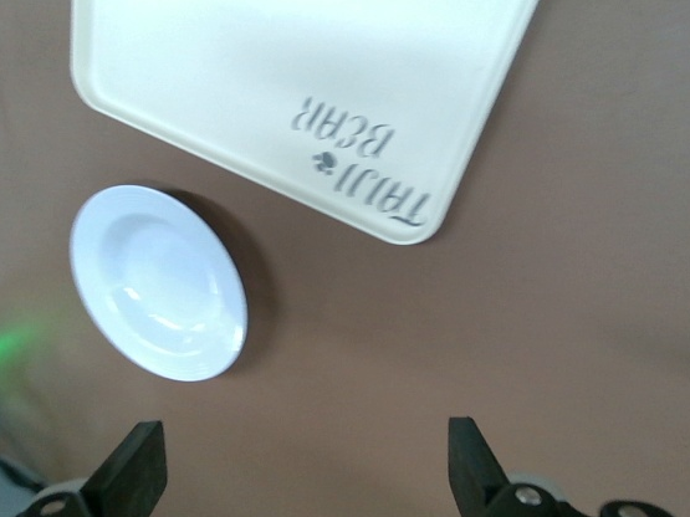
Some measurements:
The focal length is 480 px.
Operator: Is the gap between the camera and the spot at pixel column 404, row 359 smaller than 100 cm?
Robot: Yes.
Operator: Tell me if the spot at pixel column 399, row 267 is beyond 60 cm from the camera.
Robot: No.
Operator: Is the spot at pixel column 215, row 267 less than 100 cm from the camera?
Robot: Yes.
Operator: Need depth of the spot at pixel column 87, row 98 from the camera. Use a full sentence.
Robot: The spot at pixel column 87, row 98 appears at a camera distance of 45.7 cm.
